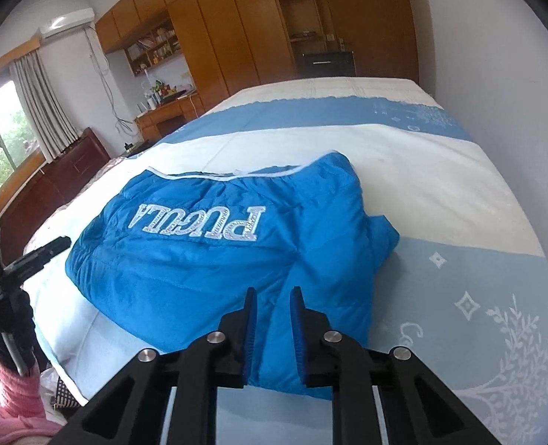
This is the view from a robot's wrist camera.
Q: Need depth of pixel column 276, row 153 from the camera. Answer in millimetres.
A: About 462 mm
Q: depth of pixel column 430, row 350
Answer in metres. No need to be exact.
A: About 0.15 m
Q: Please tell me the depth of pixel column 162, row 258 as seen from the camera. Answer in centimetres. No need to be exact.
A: About 24 cm
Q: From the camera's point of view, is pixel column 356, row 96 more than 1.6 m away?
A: No
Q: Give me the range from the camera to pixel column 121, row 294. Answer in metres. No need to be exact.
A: About 0.21 m
